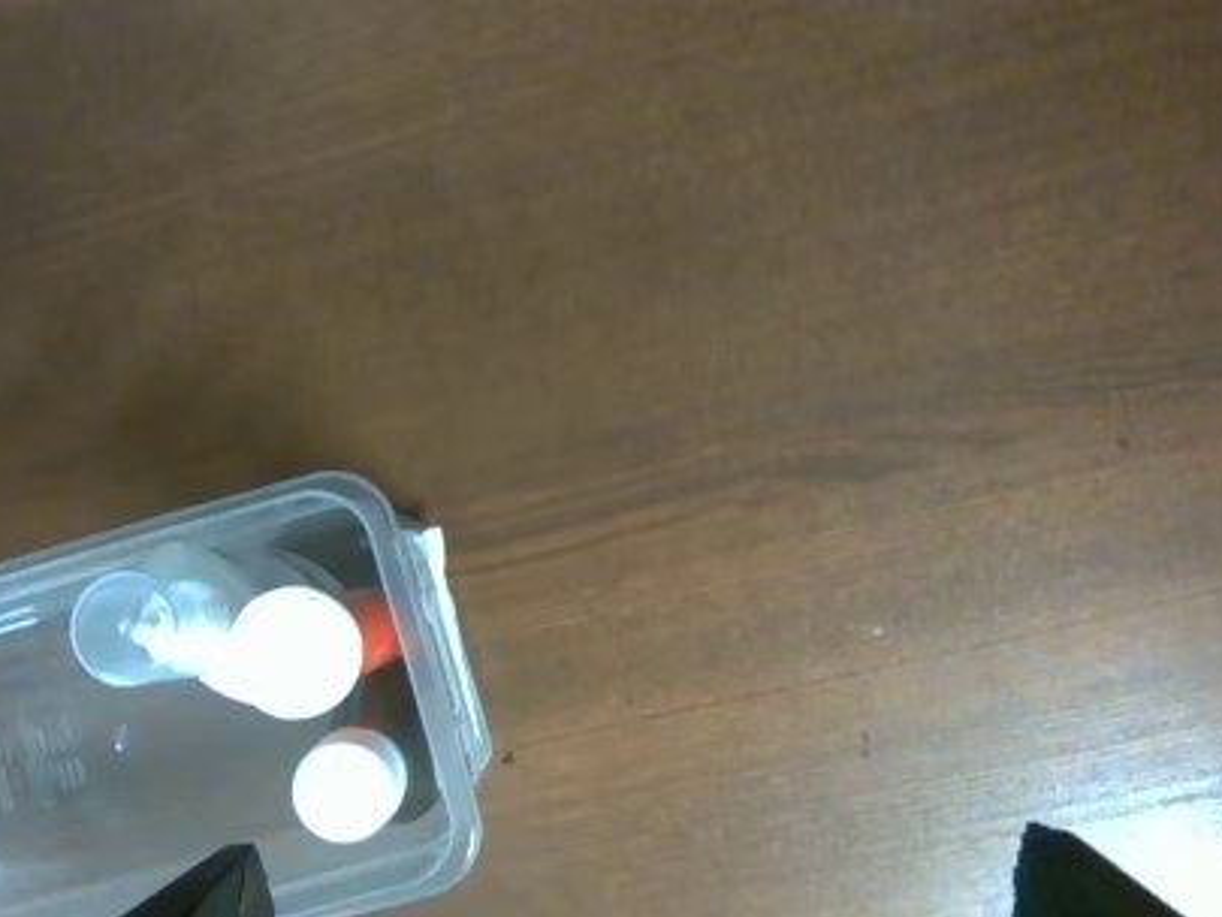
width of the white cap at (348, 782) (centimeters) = 3.4
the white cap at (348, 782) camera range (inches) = 11.1
